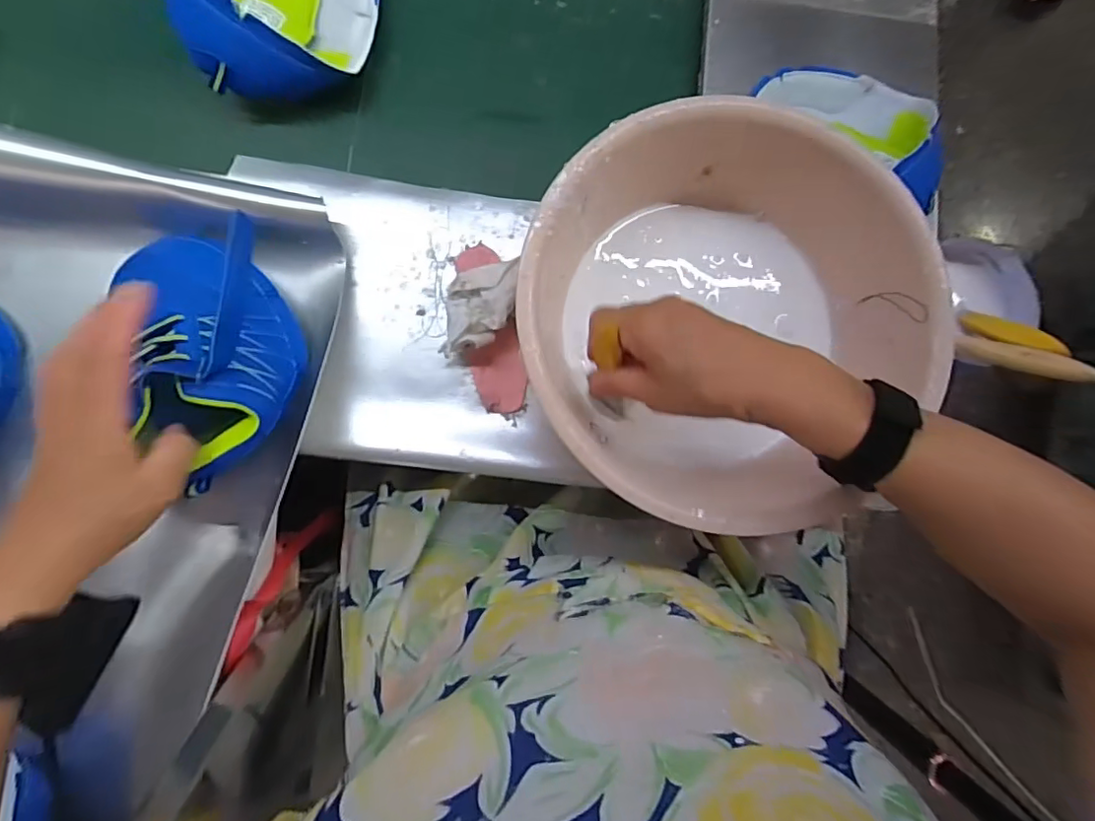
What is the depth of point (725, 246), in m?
0.387
